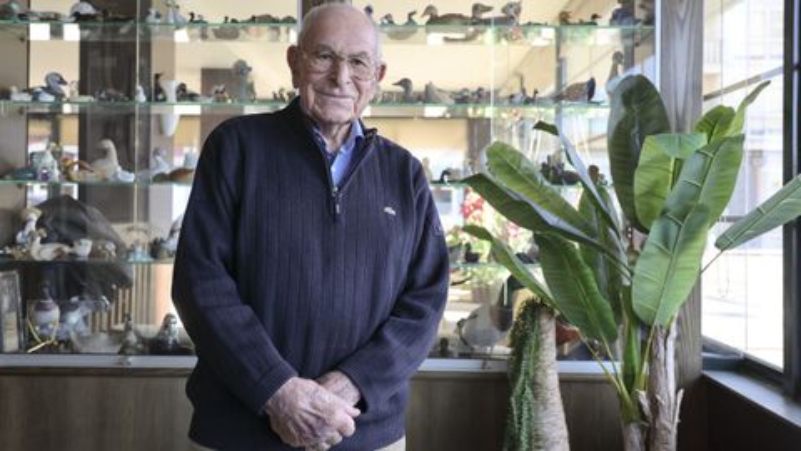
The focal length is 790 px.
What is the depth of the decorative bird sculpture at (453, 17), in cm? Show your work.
Edges: (422, 14), (490, 11)
True span ≈ 25.8 cm
Span in pixels = √((490 - 422)² + (14 - 11)²) = 68 px
Depth = focal length × true span / span in pixels = 790 × 25.8 / 68 = 299.7 cm
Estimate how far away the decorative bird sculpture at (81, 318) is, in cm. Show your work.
Edges: (96, 296), (65, 340)
True span ≈ 19.7 cm
Span in pixels = √((96 - 65)² + (340 - 296)²) = 54 px
Depth = focal length × true span / span in pixels = 790 × 19.7 / 54 = 288.2 cm
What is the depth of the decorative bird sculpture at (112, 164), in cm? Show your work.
Edges: (102, 139), (130, 182)
True span ≈ 19.2 cm
Span in pixels = √((130 - 102)² + (182 - 139)²) = 51 px
Depth = focal length × true span / span in pixels = 790 × 19.2 / 51 = 297.4 cm
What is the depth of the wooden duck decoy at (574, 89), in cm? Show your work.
Edges: (552, 98), (596, 83)
True span ≈ 17.1 cm
Span in pixels = √((596 - 552)² + (98 - 83)²) = 46 px
Depth = focal length × true span / span in pixels = 790 × 17.1 / 46 = 293.7 cm
